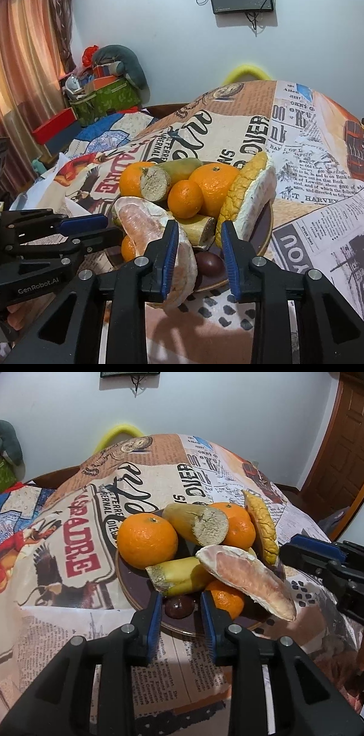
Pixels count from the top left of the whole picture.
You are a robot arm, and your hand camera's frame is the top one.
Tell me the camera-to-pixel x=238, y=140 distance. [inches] 13.0
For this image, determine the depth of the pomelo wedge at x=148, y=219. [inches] 6.0
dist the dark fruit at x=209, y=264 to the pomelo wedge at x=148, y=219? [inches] 2.4
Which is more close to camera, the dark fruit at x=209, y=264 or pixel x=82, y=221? dark fruit at x=209, y=264
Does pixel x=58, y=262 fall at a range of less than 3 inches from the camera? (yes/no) no
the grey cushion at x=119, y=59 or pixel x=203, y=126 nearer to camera pixel x=203, y=126
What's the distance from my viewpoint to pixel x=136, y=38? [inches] 47.8
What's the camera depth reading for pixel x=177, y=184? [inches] 6.5
